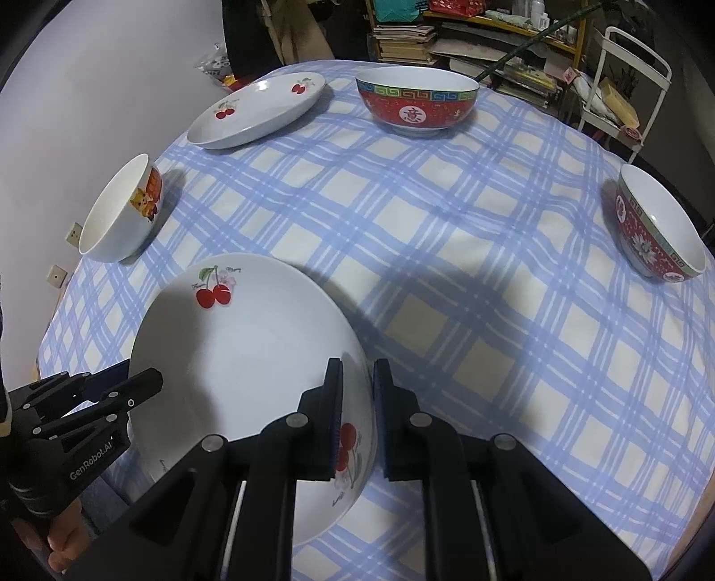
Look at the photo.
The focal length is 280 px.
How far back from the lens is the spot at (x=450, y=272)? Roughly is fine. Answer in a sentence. Measured from the camera, the spot at (x=450, y=272) is 0.16 metres away.
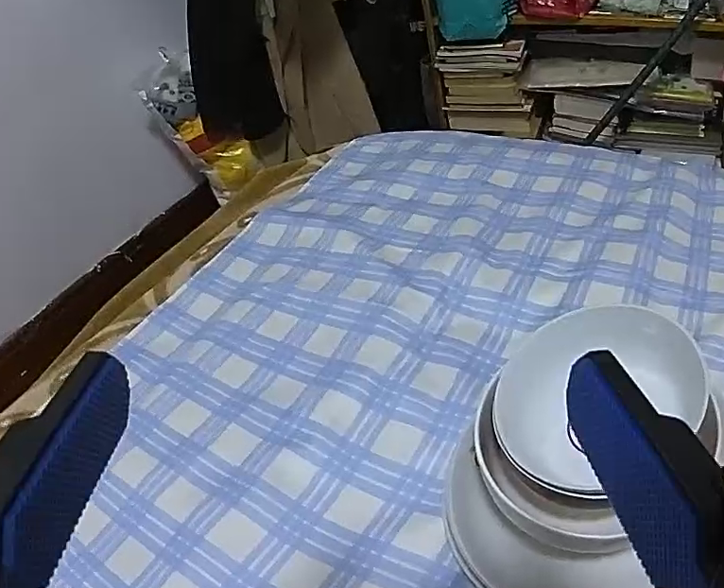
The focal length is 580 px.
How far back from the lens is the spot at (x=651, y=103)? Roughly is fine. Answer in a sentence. Measured from the camera, the spot at (x=651, y=103) is 1.10 metres away.
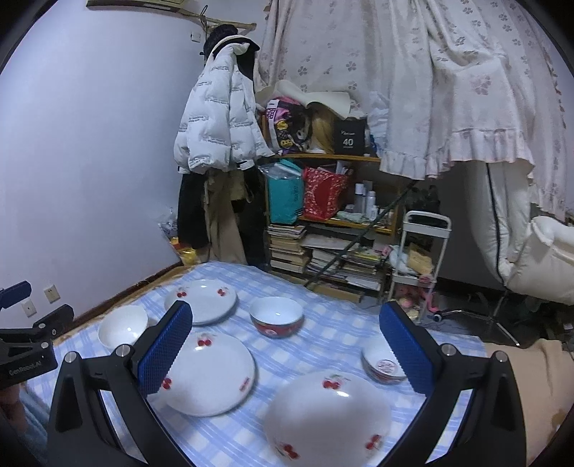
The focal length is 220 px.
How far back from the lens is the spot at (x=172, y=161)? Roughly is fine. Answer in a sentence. Measured from the camera, the spot at (x=172, y=161) is 1.23 metres away.
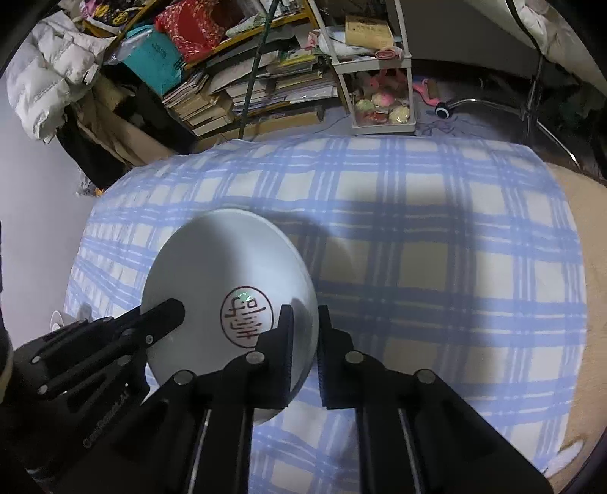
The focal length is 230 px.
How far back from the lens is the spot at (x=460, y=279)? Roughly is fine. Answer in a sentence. Measured from the camera, the spot at (x=460, y=279) is 0.11 metres away.
